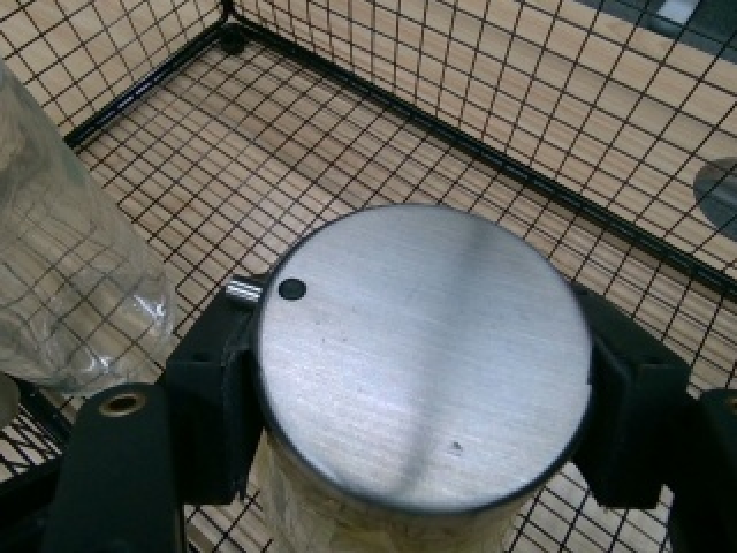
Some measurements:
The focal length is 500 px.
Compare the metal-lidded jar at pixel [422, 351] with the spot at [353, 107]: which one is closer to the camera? The metal-lidded jar at pixel [422, 351].
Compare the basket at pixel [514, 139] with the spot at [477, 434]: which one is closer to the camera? The spot at [477, 434].
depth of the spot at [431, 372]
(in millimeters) 68 mm.
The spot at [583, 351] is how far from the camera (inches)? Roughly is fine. 3 in.
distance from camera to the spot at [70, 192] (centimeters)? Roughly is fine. 12 cm.
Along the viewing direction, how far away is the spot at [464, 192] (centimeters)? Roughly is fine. 23 cm.
